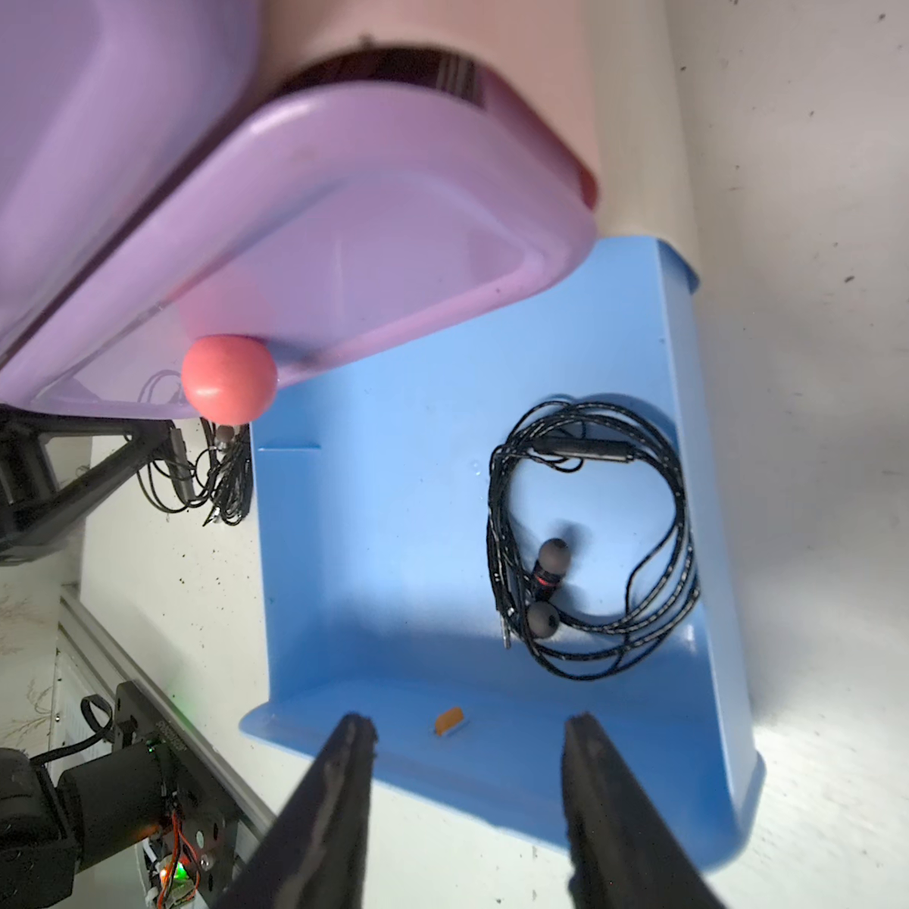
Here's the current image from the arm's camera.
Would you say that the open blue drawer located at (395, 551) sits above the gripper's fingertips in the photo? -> yes
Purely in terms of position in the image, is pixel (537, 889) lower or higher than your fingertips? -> lower
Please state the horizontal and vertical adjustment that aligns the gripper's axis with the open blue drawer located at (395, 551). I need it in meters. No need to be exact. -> left: 0.03 m, down: 0.06 m
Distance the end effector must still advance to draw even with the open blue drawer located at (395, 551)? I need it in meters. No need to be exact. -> 0.14 m
